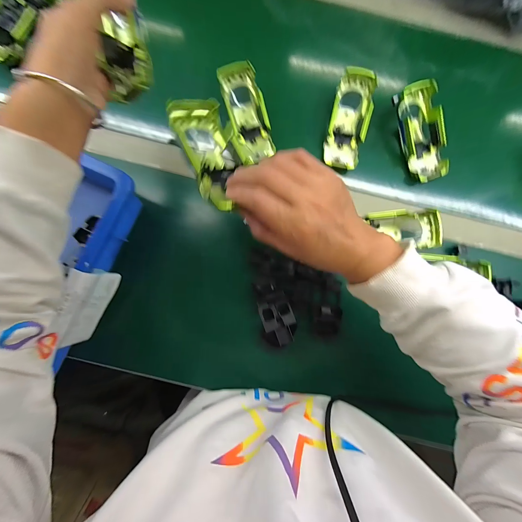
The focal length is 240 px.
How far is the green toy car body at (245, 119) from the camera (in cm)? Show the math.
Endpoints: (235, 61), (257, 163)
True size ≈ 15.9 cm
Size in the image = √((257 - 235)² + (163 - 61)²) = 104 px
Depth = focal length · true size / size in the image = 240 · 15.9 / 104 = 36.7 cm
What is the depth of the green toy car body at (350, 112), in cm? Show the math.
Endpoints: (362, 67), (338, 169)
True size ≈ 16.2 cm
Size in the image = √((362 - 338)² + (169 - 67)²) = 105 px
Depth = focal length · true size / size in the image = 240 · 16.2 / 105 = 37.0 cm
